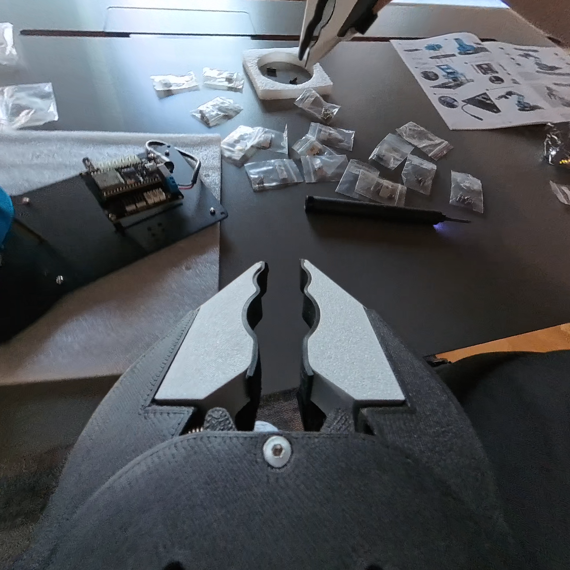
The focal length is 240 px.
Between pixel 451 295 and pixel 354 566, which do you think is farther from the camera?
pixel 451 295

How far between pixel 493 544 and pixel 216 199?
0.271m

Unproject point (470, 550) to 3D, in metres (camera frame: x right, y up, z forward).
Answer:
(0.030, -0.042, 0.038)

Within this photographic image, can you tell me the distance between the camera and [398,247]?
26.2 centimetres

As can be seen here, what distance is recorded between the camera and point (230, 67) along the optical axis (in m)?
0.387

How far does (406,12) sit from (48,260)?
0.850 meters

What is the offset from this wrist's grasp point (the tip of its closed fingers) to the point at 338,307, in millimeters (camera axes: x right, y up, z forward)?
(22, -23, -57)

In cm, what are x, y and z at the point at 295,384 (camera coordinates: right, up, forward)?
(0.8, -8.0, 19.2)

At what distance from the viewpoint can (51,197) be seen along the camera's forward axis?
23.4 centimetres

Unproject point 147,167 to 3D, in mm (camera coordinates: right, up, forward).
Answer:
(-126, 109, 221)

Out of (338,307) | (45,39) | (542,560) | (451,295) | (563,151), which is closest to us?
(338,307)

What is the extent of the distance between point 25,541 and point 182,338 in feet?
4.767

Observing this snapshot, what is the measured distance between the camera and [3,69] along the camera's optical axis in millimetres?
329

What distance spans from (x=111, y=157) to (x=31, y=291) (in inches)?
6.67

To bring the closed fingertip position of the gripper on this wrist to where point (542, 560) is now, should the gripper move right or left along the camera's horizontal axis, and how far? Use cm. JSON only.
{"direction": "right", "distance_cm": 14.4}

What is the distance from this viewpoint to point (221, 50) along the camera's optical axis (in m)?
0.407

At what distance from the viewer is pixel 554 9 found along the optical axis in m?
0.252

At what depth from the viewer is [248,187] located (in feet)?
0.916

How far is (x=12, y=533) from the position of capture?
84.6 cm

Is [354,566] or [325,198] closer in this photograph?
[354,566]

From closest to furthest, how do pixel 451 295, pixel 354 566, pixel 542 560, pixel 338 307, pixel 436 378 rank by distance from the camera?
pixel 354 566, pixel 436 378, pixel 338 307, pixel 542 560, pixel 451 295

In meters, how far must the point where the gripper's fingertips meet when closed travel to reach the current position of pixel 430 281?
0.178

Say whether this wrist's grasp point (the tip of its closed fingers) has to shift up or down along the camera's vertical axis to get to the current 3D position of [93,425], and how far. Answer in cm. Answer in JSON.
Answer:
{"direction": "down", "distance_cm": 4.9}

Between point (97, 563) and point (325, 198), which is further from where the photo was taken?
point (325, 198)

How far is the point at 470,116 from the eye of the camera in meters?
0.386

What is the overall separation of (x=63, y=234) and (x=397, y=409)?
11.42 inches

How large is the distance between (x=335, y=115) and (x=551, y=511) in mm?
451
